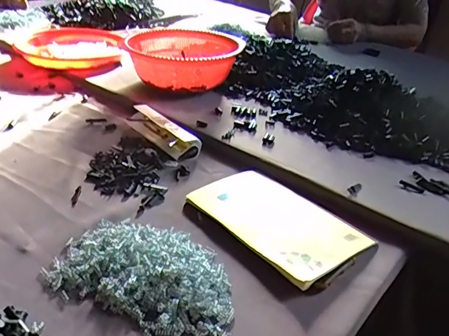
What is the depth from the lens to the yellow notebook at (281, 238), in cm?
55.1
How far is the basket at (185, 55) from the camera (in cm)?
90.1
